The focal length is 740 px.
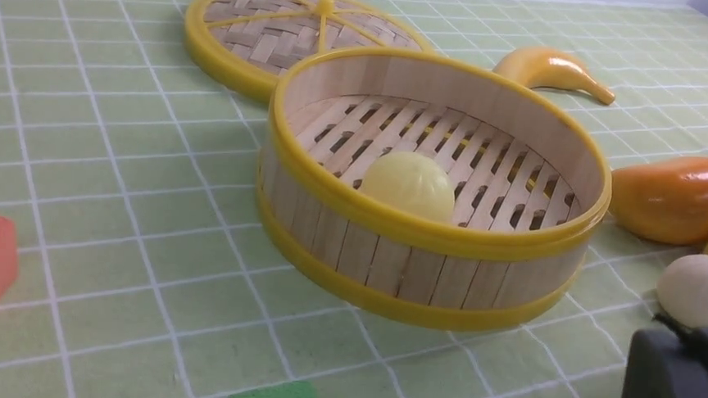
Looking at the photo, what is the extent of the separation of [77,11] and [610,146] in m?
0.47

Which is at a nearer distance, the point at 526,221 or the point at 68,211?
the point at 68,211

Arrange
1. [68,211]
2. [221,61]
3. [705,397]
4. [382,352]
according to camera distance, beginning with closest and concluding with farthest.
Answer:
[705,397] → [382,352] → [68,211] → [221,61]

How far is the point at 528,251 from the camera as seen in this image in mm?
390

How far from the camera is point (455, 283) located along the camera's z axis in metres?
0.39

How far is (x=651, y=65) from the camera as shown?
85.6 centimetres

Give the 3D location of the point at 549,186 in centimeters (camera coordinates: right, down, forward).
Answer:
(13.7, -0.9, 51.2)

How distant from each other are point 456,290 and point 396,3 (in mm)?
498

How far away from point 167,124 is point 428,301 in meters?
0.23

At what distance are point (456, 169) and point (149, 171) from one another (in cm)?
20.1

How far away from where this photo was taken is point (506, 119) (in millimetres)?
548

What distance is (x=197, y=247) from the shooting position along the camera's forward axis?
425 millimetres

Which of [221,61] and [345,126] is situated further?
[221,61]

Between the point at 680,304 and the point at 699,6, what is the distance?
2.571 ft

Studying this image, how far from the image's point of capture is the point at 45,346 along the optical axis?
347 millimetres

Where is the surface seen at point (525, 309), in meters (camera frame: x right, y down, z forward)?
(0.099, 0.064, 0.424)

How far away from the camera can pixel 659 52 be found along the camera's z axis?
89.5 centimetres

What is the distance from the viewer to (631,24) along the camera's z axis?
965 mm

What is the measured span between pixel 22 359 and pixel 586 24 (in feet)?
2.56

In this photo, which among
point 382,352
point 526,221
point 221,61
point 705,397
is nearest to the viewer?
point 705,397

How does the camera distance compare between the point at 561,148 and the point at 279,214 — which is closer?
the point at 279,214

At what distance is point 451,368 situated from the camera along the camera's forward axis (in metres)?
0.39

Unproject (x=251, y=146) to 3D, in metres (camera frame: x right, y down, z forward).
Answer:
(-0.072, -0.037, 0.523)
